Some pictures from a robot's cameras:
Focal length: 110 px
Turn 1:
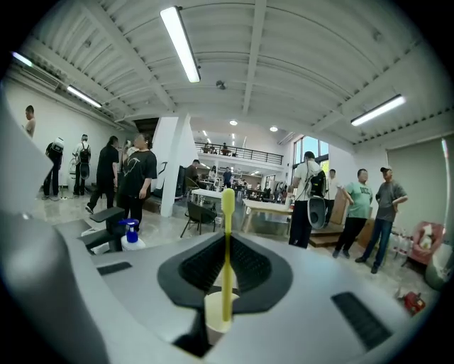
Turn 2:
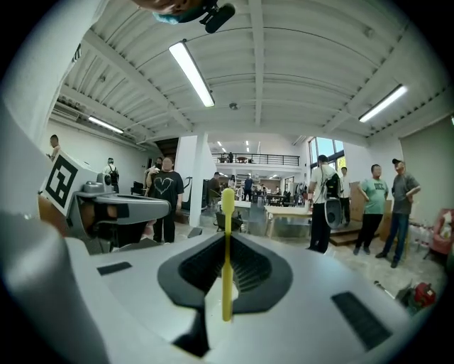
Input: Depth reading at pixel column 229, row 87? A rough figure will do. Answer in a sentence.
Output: The range from the camera to pixel column 229, row 87 is 1.4 m.
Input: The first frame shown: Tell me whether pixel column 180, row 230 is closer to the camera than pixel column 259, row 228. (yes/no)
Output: Yes
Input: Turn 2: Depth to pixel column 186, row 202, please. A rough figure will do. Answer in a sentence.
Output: The z-distance from the camera to pixel column 186, row 202 is 3.1 m.
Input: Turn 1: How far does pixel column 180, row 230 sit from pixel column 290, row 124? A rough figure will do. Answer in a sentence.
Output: The distance separating pixel column 290, row 124 and pixel column 180, row 230 is roughly 3.4 m.
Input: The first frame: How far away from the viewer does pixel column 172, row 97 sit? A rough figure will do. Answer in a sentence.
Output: The distance from the camera to pixel column 172, row 97 is 2.0 m.
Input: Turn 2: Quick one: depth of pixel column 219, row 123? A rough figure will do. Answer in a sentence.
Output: The estimated depth of pixel column 219, row 123 from the camera is 2.5 m.
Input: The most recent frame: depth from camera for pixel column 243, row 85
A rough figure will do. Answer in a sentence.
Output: From where the picture was taken, pixel column 243, row 85 is about 1.4 m away.
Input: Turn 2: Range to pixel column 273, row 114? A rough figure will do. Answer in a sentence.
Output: Looking through the camera, pixel column 273, row 114 is about 1.9 m away.
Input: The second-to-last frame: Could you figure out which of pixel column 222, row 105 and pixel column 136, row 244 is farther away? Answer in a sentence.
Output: Of pixel column 222, row 105 and pixel column 136, row 244, the more distant from the viewpoint is pixel column 222, row 105.
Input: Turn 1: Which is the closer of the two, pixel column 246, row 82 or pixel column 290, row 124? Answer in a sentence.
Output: Out of pixel column 246, row 82 and pixel column 290, row 124, closest to the camera is pixel column 246, row 82.
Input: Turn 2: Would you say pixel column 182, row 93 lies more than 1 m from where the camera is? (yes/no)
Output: Yes
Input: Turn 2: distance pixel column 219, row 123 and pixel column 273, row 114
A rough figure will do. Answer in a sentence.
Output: A string stretched from pixel column 219, row 123 to pixel column 273, row 114 would measure 1.3 m.
